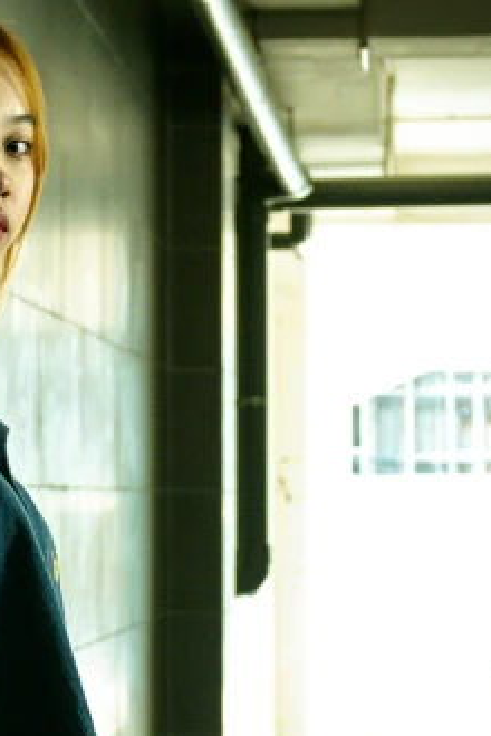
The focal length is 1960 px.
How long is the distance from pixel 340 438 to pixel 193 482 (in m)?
5.65

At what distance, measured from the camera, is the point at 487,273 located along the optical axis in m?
13.8

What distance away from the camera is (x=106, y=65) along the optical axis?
4372 mm

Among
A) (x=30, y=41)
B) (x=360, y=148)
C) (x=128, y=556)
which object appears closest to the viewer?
(x=30, y=41)

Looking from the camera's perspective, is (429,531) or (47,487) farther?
(429,531)

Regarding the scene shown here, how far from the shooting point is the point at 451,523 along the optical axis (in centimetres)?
1610

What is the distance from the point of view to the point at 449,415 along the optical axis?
695 inches

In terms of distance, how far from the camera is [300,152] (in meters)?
7.30

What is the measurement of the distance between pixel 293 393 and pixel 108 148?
502cm

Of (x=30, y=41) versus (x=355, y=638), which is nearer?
(x=30, y=41)

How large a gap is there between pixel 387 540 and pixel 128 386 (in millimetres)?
11649

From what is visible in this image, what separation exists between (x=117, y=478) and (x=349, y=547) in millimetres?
10892

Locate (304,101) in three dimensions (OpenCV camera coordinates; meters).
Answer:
(0.19, -0.85, 6.36)

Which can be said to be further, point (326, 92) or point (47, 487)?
point (326, 92)

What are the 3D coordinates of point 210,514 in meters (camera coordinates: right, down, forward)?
(-0.10, 0.41, 5.46)

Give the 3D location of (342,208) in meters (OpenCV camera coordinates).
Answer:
(0.32, -0.53, 6.62)

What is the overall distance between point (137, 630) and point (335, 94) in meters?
2.11

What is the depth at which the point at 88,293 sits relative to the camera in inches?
161

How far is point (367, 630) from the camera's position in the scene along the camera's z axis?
15.3m

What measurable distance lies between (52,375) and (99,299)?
0.67m

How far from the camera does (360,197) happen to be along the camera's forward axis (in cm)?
657

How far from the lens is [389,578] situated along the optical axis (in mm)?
15828

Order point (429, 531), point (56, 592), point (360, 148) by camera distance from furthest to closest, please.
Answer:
point (429, 531) > point (360, 148) > point (56, 592)
